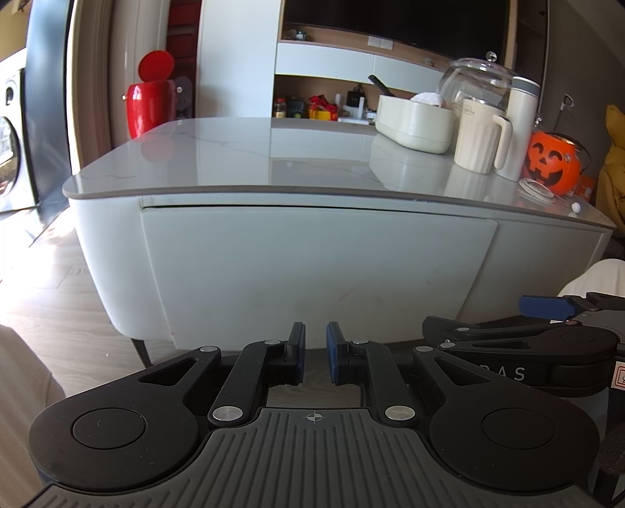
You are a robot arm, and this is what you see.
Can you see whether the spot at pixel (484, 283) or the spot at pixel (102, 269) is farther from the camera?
spot at pixel (484, 283)
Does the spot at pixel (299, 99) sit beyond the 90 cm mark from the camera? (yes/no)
Yes.
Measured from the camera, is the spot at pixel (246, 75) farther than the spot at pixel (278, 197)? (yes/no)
Yes.
